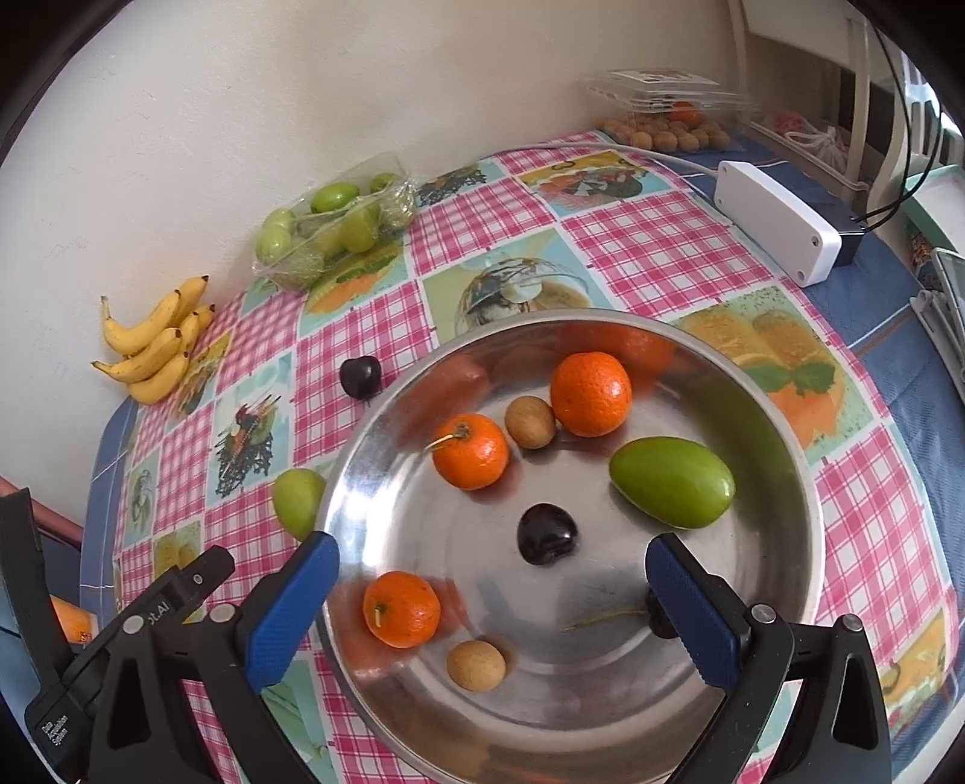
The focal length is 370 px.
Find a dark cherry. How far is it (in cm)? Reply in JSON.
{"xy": [547, 529], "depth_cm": 15.0}
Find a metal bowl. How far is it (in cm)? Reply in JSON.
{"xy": [608, 703], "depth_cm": 12.4}
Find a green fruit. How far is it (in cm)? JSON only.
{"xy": [668, 477], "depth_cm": 13.5}
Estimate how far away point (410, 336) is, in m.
0.254
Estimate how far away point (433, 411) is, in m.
0.201
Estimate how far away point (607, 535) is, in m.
0.161
